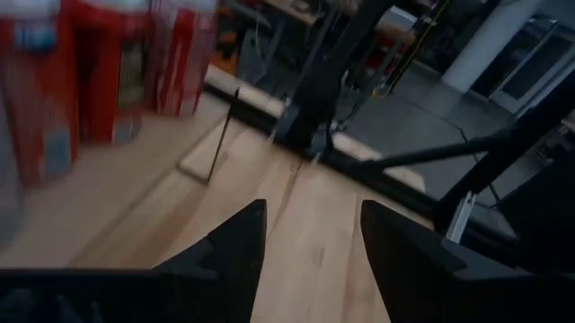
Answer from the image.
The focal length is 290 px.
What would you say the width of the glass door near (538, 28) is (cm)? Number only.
40.9
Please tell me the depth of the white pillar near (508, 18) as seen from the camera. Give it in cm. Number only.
450.9
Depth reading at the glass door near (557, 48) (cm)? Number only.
467.5
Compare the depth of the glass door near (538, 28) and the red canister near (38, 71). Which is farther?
glass door
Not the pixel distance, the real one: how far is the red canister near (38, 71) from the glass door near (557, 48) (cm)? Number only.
662.3
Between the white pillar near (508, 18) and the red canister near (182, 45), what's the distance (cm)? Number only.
593.4
